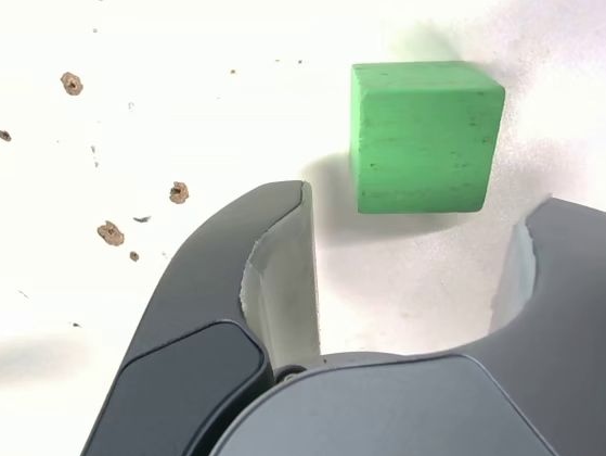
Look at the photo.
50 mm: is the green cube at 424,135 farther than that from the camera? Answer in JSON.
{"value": true}
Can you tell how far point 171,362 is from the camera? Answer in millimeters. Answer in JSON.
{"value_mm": 68}
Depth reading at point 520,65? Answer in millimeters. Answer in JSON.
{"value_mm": 147}
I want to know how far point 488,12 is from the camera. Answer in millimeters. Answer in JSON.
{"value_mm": 139}
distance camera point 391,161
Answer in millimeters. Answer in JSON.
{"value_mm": 126}
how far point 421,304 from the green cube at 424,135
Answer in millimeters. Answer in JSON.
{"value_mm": 108}
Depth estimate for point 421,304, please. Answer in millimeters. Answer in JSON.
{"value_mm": 205}
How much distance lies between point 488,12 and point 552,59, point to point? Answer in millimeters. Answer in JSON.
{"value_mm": 29}
